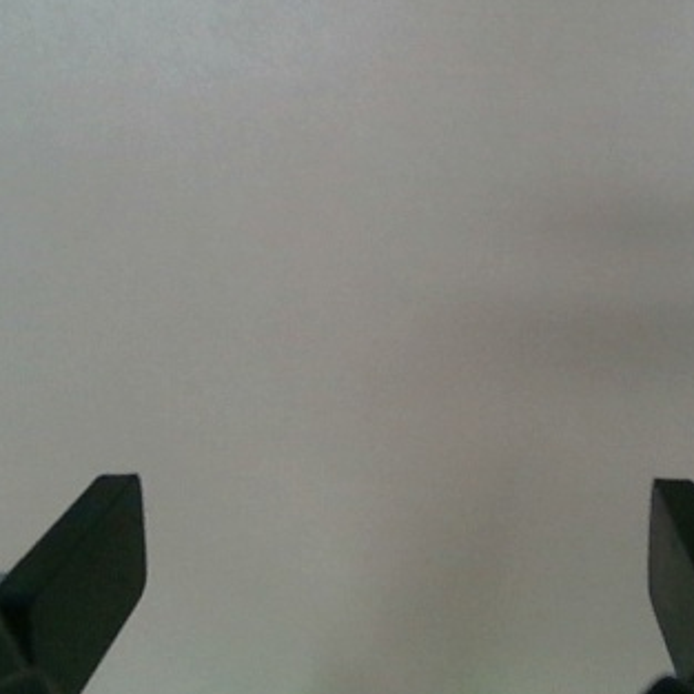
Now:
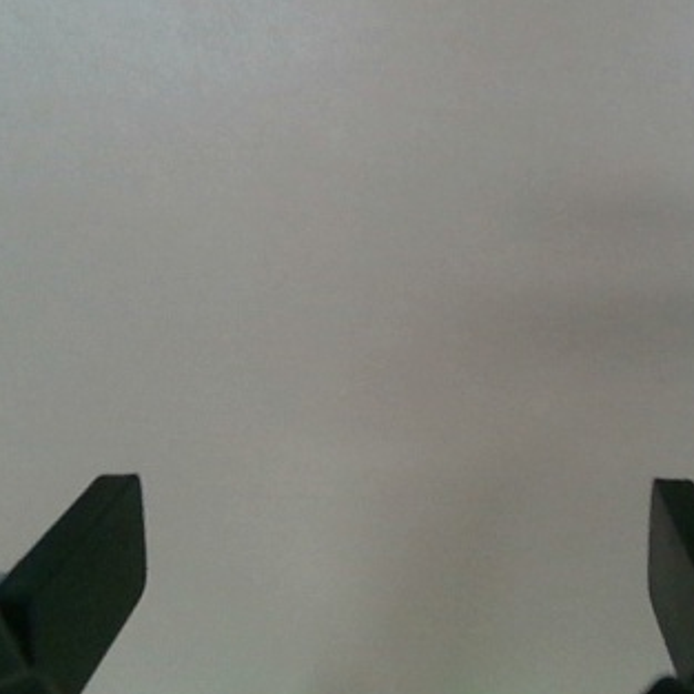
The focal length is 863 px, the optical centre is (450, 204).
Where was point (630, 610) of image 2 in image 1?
[638, 613]
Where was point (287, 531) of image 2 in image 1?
[299, 523]
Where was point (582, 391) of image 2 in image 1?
[597, 393]
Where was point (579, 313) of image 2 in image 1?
[597, 316]
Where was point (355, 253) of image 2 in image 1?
[377, 250]
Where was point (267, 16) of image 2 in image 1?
[296, 11]
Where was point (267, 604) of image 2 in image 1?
[277, 596]
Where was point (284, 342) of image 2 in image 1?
[303, 336]
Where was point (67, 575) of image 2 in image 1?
on the gripper
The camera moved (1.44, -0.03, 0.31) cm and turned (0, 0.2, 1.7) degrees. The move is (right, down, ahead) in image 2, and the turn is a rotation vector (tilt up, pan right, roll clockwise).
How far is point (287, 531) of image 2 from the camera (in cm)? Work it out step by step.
Same point in image 1: (299, 523)
Lens distortion: small
With the camera's turn undone = (299, 523) rotated by (0, -0.2, -1.7) degrees = (305, 528)
Disparity in x = 305 - 287 = 18 px
Pixels from centre = 305 - 450 = -145 px
Depth = (focal length * move right - pixels from centre * move ahead) / disparity = (863 * 1.44 - (-145) * 0.31) / 18 = (1242.72 - (-44.95)) / 18 = 1287.67 / 18 = 71.5 cm
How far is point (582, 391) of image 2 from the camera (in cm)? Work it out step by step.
Same point in image 1: (597, 393)
Lens distortion: small
With the camera's turn undone = (597, 393) rotated by (0, -0.2, -1.7) degrees = (599, 388)
Disparity in x = 599 - 582 = 17 px
Pixels from centre = 599 - 450 = 149 px
Depth = (focal length * move right - pixels from centre * move ahead) / disparity = (863 * 1.44 - 149 * 0.31) / 17 = (1242.72 - 46.19) / 17 = 1196.53 / 17 = 70.4 cm
